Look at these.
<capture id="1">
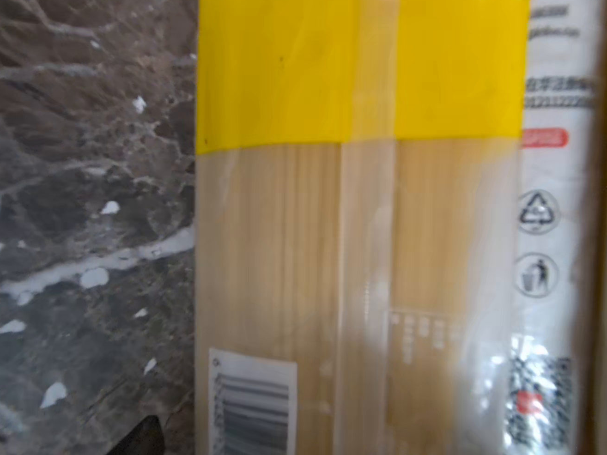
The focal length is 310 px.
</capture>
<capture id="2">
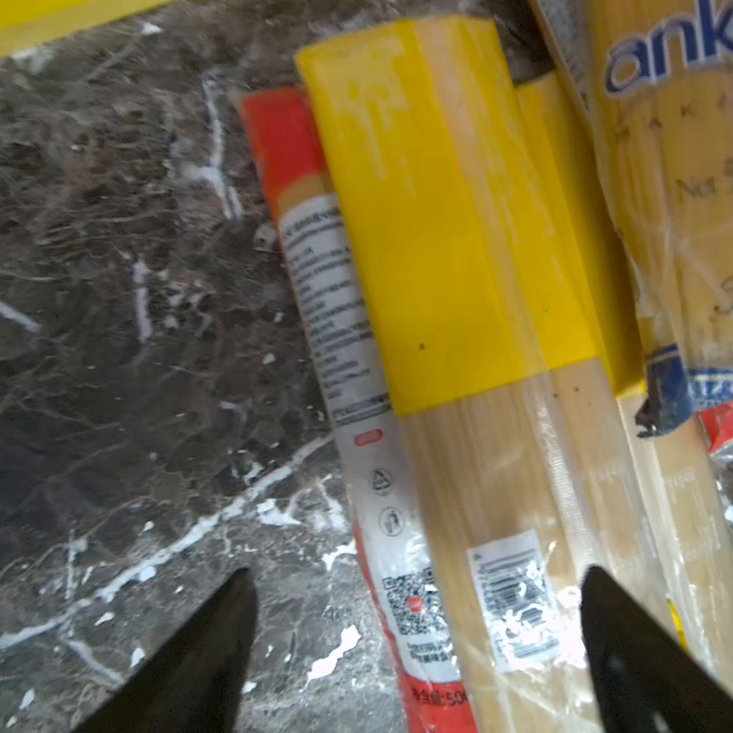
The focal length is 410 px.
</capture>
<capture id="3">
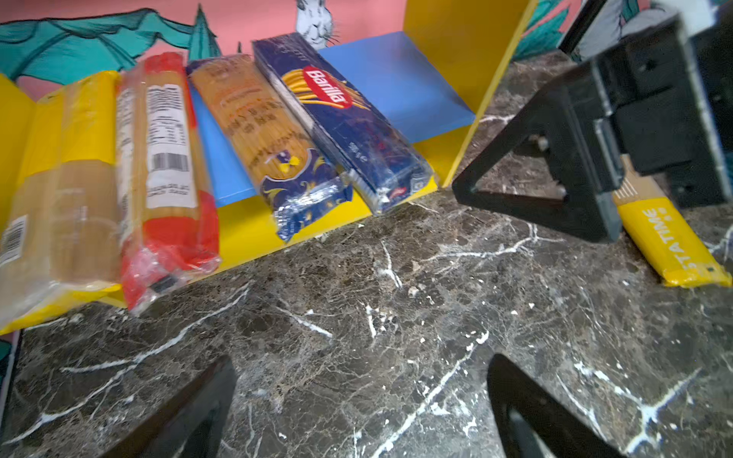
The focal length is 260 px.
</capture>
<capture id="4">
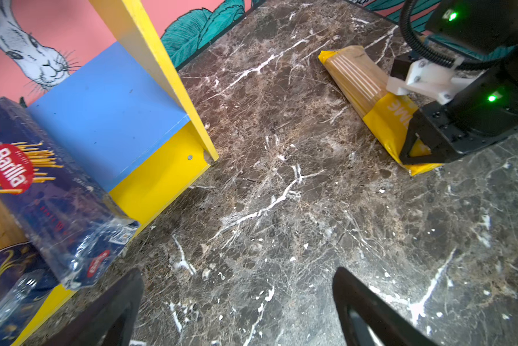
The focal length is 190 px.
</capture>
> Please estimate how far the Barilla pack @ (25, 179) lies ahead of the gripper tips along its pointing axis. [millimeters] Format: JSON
{"estimate_mm": 107}
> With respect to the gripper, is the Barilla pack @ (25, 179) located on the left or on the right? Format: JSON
{"estimate": "left"}
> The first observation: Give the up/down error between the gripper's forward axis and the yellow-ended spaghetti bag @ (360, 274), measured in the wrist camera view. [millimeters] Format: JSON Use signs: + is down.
{"down_mm": -53}
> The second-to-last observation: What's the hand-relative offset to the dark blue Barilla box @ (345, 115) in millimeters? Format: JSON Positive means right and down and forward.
{"right_mm": -11, "down_mm": -62, "forward_mm": 210}
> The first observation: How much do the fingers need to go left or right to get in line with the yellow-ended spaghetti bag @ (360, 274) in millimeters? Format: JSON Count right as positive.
{"right_mm": 15}
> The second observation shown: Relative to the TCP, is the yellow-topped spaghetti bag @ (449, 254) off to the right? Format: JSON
{"estimate": true}
